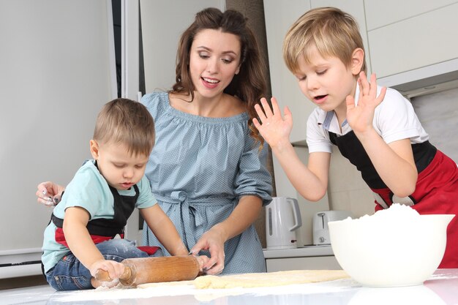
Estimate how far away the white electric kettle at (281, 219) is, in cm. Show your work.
Edges: (283, 196), (283, 248)
True size ≈ 27.0 cm
Size in the image = 248 − 196 = 52 px
Focal length ≈ 530 px
Distance = focal length × true size ÷ size in the image = 530 × 27.0 ÷ 52 = 275.2 cm
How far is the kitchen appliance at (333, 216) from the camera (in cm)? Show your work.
Edges: (313, 216), (353, 216)
True size ≈ 21.4 cm
Size in the image = 353 − 313 = 40 px
Distance = focal length × true size ÷ size in the image = 530 × 21.4 ÷ 40 = 283.6 cm
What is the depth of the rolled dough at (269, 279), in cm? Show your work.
Edges: (193, 283), (346, 275)
True size ≈ 23.5 cm
Size in the image = √((346 − 193)² + (283 − 275)²) = 153 px
Distance = focal length × true size ÷ size in the image = 530 × 23.5 ÷ 153 = 81.4 cm
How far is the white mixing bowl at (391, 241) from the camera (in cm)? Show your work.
Edges: (328, 223), (454, 217)
True size ≈ 16.0 cm
Size in the image = √((454 − 328)² + (223 − 217)²) = 126 px
Distance = focal length × true size ÷ size in the image = 530 × 16.0 ÷ 126 = 67.3 cm
